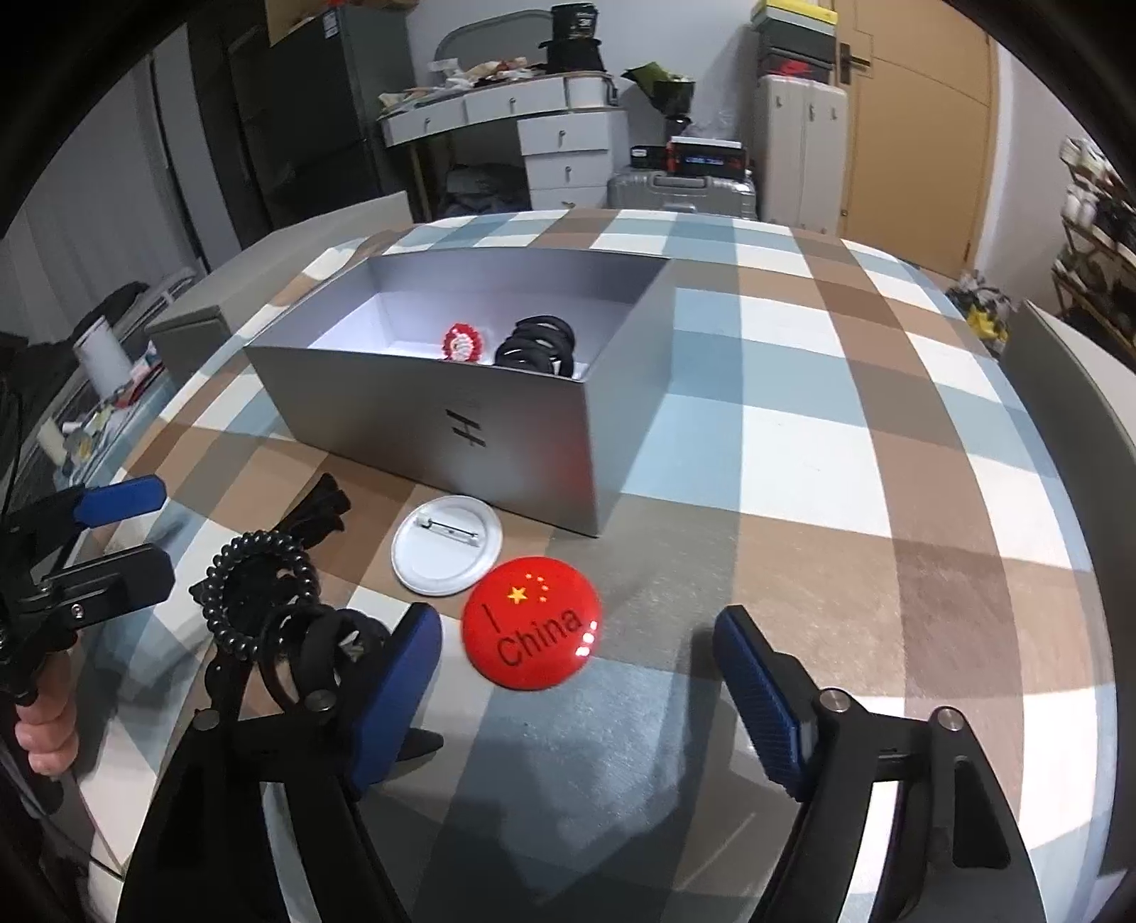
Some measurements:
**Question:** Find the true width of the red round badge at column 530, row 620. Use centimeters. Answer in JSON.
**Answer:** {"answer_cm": 4.2}

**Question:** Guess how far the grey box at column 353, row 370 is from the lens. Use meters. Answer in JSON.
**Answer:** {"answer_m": 0.135}

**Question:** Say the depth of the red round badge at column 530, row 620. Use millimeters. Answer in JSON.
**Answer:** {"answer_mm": 125}

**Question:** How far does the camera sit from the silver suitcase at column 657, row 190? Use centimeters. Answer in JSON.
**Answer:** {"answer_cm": 109.4}

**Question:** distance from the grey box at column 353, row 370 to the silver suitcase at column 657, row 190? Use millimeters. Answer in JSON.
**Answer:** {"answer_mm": 1343}

